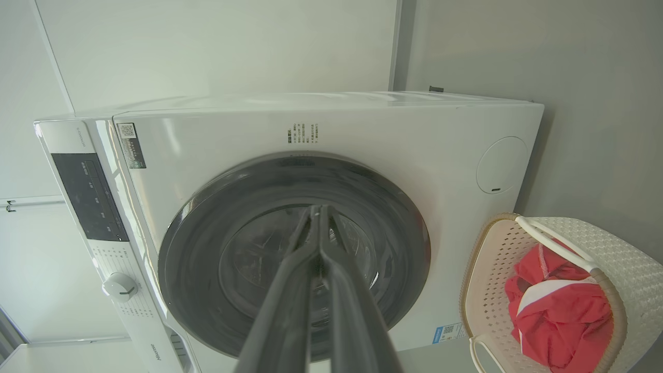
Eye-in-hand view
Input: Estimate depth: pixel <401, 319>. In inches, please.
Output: 24 in.
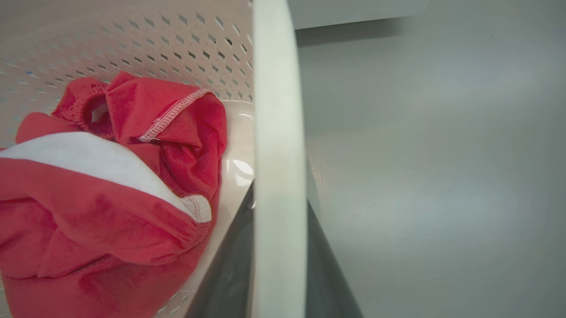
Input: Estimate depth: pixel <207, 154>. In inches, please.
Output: 8 in.
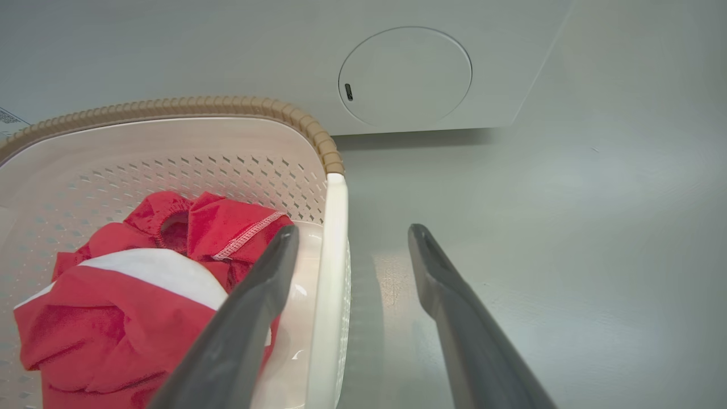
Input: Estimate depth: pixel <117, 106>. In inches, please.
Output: 8 in.
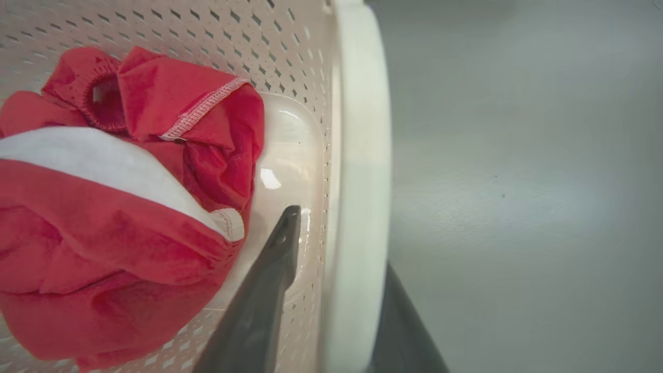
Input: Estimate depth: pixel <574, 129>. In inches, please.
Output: 7 in.
